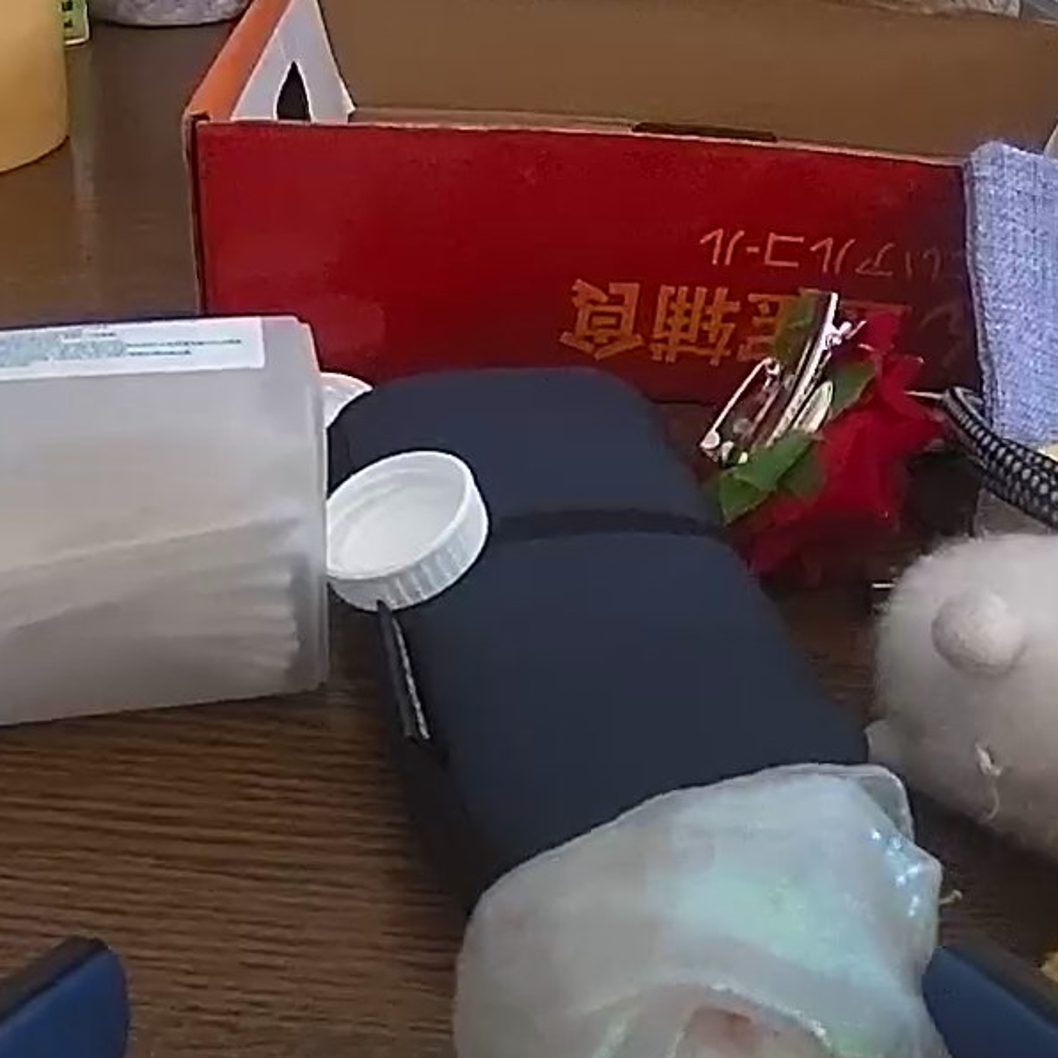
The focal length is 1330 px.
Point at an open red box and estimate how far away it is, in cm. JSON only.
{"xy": [536, 224], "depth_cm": 29.5}
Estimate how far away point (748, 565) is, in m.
0.26
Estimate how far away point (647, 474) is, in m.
0.25
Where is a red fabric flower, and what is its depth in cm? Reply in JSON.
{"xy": [829, 473], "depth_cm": 25.0}
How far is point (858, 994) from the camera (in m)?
0.13
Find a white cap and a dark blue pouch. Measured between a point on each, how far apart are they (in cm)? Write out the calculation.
White cap: pixel (407, 529), depth ≈ 22.1 cm
Dark blue pouch: pixel (590, 615), depth ≈ 21.5 cm
Gap across the image ≈ 3.3 cm
Depth gap = 22.1 − 21.5 = 0.6 cm
Total distance = √(gap across the image² + depth gap²) = √(3.3² + 0.6²) = 3.4 cm
